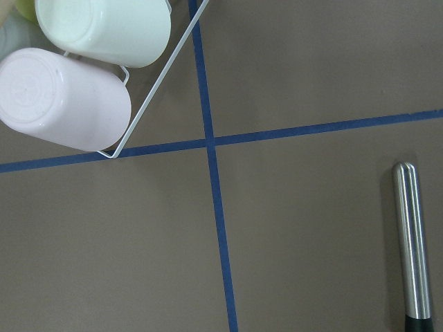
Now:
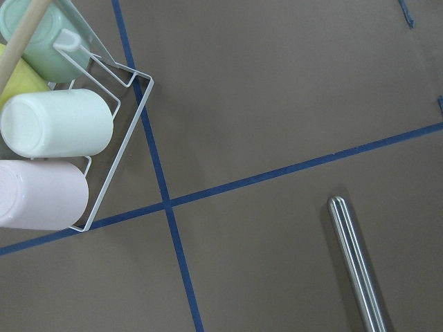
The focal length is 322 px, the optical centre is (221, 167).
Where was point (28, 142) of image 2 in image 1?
[72, 31]
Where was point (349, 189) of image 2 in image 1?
[420, 158]
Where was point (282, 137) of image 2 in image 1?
[355, 84]
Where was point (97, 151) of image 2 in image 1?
[147, 62]
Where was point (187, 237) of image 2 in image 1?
[228, 182]
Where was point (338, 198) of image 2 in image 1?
[408, 165]
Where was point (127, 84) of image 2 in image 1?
out of view
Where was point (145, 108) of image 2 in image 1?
[199, 23]
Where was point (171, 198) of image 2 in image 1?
[215, 135]
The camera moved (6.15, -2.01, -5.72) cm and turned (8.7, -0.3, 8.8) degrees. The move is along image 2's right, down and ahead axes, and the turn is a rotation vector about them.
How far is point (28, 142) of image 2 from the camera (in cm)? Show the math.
Same point in image 1: (72, 31)
Lens distortion: small
Without the rotation = (72, 31) rotated by (-8.7, 0.3, -8.8) degrees = (66, 108)
Shift in x = 66 - 28 = 38 px
Pixels from centre = 66 - 221 = -155 px
Depth = (focal length * move right - pixels from centre * move ahead) / shift = (322 * 6.15 - (-155) * (-5.72)) / 38 = (1980.3 - 886.6) / 38 = 1093.7 / 38 = 28.8 cm
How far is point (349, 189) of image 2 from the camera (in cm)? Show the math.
Same point in image 1: (420, 158)
Lens distortion: small
Without the rotation = (420, 158) rotated by (-8.7, 0.3, -8.8) degrees = (422, 176)
Shift in x = 422 - 349 = 73 px
Pixels from centre = 422 - 221 = 201 px
Depth = (focal length * move right - pixels from centre * move ahead) / shift = (322 * 6.15 - 201 * (-5.72)) / 73 = (1980.3 - (-1149.72)) / 73 = 3130.02 / 73 = 42.9 cm
